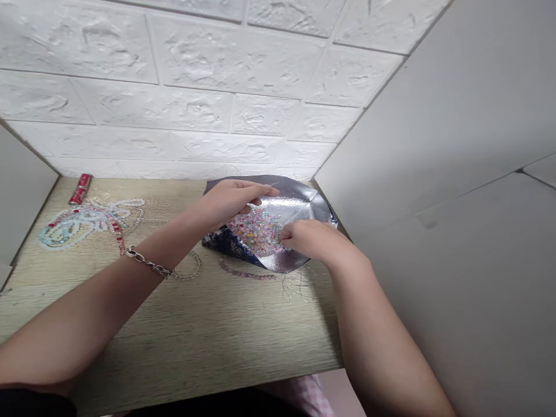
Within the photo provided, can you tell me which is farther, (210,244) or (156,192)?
(156,192)

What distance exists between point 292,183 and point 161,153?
24.7 cm

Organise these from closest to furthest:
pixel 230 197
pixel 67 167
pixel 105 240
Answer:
pixel 230 197, pixel 105 240, pixel 67 167

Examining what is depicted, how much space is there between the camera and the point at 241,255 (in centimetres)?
24.9

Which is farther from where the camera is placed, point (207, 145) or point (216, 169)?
point (216, 169)

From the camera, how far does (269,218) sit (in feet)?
1.149

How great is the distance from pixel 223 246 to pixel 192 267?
0.194ft

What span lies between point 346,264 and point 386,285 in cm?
13.5

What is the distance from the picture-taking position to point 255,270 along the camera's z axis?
272 millimetres

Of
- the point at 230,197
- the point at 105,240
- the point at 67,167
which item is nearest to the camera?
the point at 230,197

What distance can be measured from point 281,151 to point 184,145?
0.182 metres

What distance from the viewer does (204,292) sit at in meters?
0.230

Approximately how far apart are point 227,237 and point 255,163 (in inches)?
8.81

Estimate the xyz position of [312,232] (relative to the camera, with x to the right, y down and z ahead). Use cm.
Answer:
(4.1, 4.1, 24.7)

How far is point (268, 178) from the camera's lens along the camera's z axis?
1.082 ft

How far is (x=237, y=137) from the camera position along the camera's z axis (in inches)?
12.34

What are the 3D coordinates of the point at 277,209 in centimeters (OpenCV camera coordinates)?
(-0.2, 0.3, 37.0)

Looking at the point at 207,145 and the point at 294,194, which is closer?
the point at 207,145

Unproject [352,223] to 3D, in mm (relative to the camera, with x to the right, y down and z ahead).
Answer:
(124, 34, 350)

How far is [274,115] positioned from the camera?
29.5 centimetres

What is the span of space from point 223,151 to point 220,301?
31.9 centimetres

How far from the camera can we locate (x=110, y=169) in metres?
0.302

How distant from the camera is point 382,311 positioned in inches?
8.29
